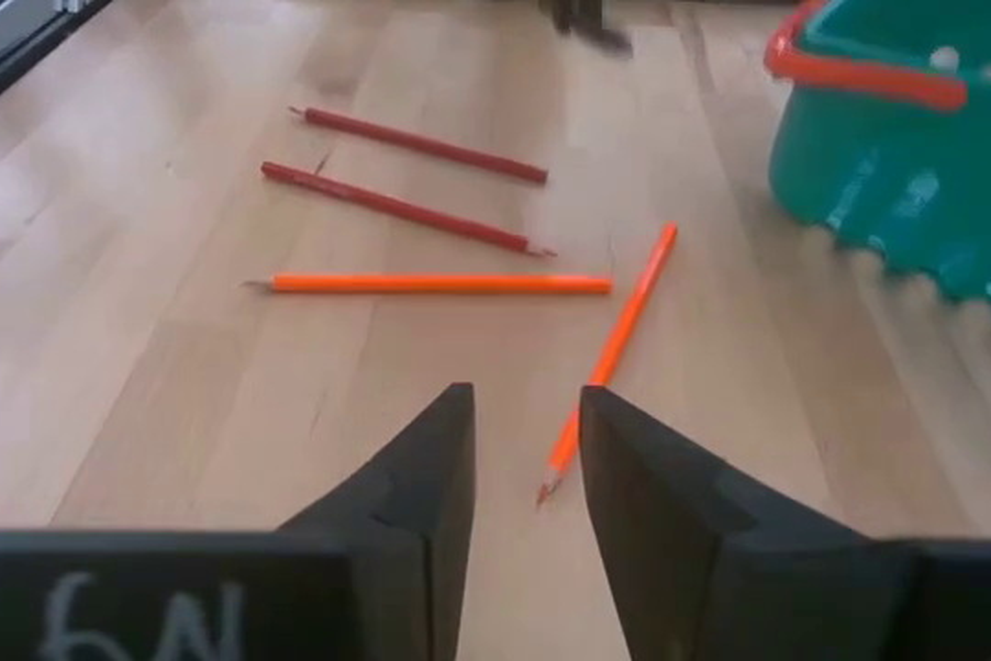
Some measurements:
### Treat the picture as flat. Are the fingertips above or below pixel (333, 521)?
above

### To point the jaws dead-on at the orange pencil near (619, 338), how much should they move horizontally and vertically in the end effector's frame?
5.5 cm right / 4.2 cm down

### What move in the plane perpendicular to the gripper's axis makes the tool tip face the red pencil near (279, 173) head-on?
11.9 cm left / 1.9 cm up

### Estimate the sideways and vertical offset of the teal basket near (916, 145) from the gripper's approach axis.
17.8 cm right / 3.9 cm up

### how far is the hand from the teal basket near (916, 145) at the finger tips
24.7 cm

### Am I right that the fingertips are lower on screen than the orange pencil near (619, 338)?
yes

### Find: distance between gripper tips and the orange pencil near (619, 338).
16.7 cm

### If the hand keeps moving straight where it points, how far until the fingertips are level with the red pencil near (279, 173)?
25.1 cm

